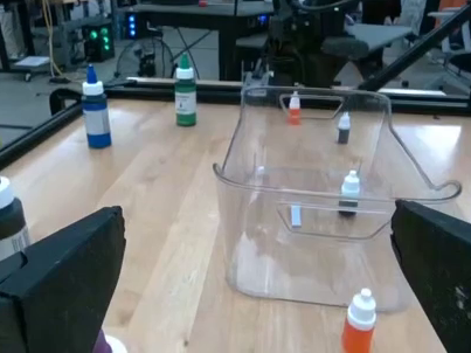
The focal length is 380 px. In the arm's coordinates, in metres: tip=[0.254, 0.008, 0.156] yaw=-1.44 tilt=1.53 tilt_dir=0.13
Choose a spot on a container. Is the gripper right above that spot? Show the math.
Container: at (312, 201)
Going straight down, the gripper lands: below the picture
Offset right in the picture ≈ 0.052 m
Offset up in the picture ≈ 0.124 m
Picture right, in the arm's axes = (cos(yaw), sin(yaw)) = (cos(-1.44), sin(-1.44)) = (0.130, -0.991)
Picture up, in the arm's axes = (-sin(yaw), cos(yaw)) = (0.991, 0.130)
Move = offset right × picture right + offset up × picture up = 0.052 × (0.130, -0.991) + 0.124 × (0.991, 0.130) = (0.130, -0.035) m
New position = tip + move = (0.254, 0.008) + (0.130, -0.035) = (0.384, -0.027) m
Distance to move = √(0.130² + (-0.035)²) = 0.135 m
Lined up (within 0.02 m)? 0.135 ≥ 0.02, so no
